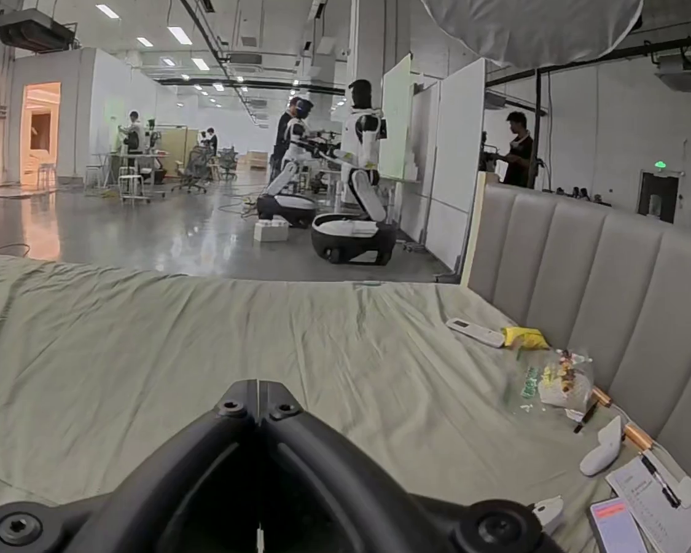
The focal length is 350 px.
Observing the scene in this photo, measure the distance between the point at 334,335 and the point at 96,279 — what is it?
2.176 ft

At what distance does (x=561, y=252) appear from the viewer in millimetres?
753

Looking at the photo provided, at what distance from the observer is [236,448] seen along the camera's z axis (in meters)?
0.08

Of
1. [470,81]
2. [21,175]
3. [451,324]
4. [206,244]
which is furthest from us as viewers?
[21,175]

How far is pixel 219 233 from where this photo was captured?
3.50m

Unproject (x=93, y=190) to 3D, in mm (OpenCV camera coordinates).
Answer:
(-4467, -1498, 4963)

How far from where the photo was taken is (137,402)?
1.425ft

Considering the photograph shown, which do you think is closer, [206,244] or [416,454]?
[416,454]

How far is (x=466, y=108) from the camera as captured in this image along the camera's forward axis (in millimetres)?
2619

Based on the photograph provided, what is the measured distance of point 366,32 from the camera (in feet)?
16.75

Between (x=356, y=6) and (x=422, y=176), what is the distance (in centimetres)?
390.5

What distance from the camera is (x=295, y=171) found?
3927 millimetres

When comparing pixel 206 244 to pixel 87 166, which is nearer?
pixel 206 244

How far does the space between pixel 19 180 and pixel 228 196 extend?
15.136 feet

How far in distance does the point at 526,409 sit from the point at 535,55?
1.06 meters

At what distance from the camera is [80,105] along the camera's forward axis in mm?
4840

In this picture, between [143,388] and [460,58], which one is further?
[460,58]

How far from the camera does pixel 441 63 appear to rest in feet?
20.11

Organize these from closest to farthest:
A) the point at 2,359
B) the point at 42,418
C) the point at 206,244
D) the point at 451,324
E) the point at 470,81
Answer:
the point at 42,418, the point at 2,359, the point at 451,324, the point at 470,81, the point at 206,244

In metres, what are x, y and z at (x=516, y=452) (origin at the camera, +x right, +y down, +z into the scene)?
(0.275, 0.269, 0.466)

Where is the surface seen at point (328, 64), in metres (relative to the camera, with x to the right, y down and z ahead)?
(-0.177, -4.507, 6.597)

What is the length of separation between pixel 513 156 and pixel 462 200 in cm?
152.5

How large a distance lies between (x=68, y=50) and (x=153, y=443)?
807.3 cm
